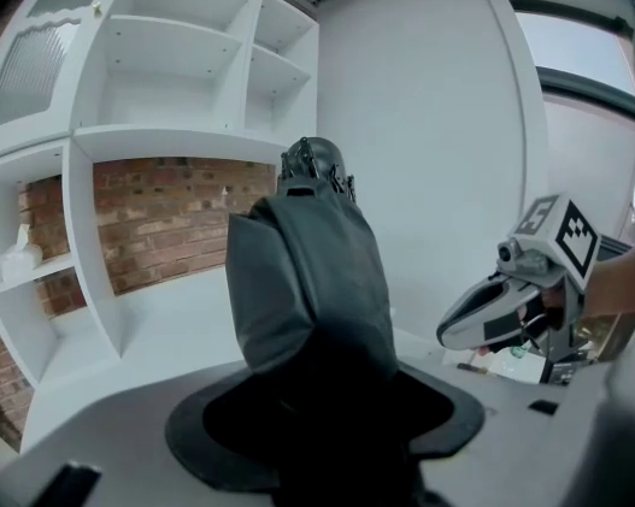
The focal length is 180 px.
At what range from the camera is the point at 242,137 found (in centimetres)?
46.0

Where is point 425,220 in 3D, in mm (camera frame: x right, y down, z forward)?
(464, -147, 707)

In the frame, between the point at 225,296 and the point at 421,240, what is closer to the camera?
the point at 225,296

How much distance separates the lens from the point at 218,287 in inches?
27.63

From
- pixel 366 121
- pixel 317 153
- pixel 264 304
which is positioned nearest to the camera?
pixel 264 304

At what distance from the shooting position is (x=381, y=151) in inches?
30.98

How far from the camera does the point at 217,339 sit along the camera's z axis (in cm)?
41.1

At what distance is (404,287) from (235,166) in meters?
0.967

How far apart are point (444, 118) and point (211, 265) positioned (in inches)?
47.10

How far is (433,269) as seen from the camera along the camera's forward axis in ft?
2.329

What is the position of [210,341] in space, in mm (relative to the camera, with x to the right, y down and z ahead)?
(-276, 219, 399)

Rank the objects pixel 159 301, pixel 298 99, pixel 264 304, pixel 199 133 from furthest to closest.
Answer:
pixel 298 99, pixel 159 301, pixel 199 133, pixel 264 304

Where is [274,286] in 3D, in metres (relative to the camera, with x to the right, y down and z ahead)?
(-0.018, 0.013, 0.073)

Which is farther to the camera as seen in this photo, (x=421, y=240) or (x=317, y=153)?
(x=421, y=240)

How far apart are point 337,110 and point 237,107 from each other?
0.701m

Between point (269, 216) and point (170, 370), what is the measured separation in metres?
0.459

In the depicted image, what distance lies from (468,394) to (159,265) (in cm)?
86.8

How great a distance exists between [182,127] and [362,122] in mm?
817

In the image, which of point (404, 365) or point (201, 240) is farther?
point (201, 240)

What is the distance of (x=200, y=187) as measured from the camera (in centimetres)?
67.1

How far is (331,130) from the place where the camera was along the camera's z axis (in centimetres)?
94.2

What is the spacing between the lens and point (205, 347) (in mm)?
377

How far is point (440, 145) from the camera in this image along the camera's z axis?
2.017ft
